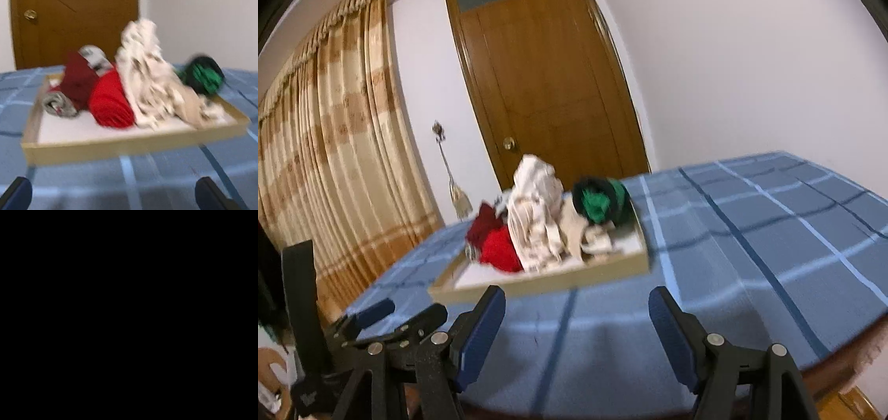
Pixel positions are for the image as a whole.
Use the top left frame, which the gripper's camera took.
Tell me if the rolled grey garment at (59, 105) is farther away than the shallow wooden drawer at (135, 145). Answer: Yes.
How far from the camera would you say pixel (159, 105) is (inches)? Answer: 11.0 inches.
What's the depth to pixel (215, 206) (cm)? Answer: 8.0 centimeters.
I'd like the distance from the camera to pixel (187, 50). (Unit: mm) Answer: 1127 millimeters.
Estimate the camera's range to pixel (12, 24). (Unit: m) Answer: 0.991 meters.
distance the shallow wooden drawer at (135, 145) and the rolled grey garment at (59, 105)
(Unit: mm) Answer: 130 millimeters.
